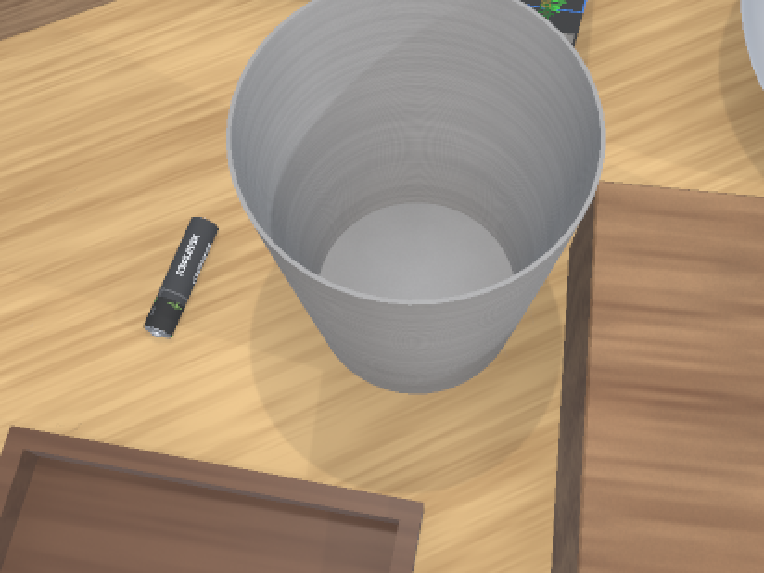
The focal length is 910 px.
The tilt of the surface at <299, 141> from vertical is 5 deg.
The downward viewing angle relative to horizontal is 69 deg.
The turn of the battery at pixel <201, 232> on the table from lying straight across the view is 72 deg.
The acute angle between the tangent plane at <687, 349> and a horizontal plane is 0 deg.
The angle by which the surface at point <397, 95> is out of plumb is 5 deg.
